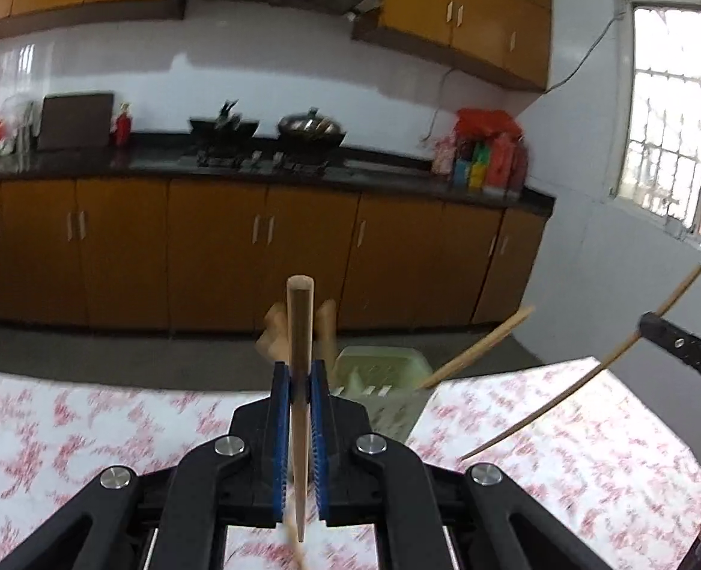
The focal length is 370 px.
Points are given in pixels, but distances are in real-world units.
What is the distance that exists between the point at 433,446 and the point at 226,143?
54.30 inches

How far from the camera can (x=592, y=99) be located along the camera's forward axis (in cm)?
146.5

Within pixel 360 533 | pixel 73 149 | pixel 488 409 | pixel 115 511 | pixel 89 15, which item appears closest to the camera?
pixel 115 511

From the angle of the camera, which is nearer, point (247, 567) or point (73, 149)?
point (247, 567)

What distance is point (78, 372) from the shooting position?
1.129 m

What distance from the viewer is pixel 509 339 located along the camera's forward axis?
2079mm

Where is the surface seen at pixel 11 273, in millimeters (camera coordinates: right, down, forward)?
(-1404, -41, 1067)

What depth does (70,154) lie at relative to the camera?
1245 mm

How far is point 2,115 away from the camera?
1.087 meters

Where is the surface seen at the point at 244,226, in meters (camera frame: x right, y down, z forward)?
(-0.400, -0.222, 1.362)

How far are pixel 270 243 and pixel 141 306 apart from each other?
603mm

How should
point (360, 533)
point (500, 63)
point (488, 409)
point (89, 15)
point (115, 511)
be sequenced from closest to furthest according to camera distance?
point (115, 511), point (360, 533), point (488, 409), point (89, 15), point (500, 63)

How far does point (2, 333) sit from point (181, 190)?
1.134 meters

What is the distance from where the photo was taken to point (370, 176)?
1612mm

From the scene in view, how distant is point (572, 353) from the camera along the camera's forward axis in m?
1.698

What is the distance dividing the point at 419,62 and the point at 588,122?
1003 mm

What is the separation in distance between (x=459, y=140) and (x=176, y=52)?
161.4cm

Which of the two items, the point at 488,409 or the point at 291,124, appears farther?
the point at 291,124

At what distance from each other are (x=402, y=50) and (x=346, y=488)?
2.117 metres

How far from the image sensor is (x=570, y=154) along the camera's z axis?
1.674m

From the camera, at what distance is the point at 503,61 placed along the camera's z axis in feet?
5.202

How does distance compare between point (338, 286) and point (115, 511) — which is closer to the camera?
point (115, 511)

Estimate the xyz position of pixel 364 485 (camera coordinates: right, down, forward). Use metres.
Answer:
(0.004, 0.041, 0.068)
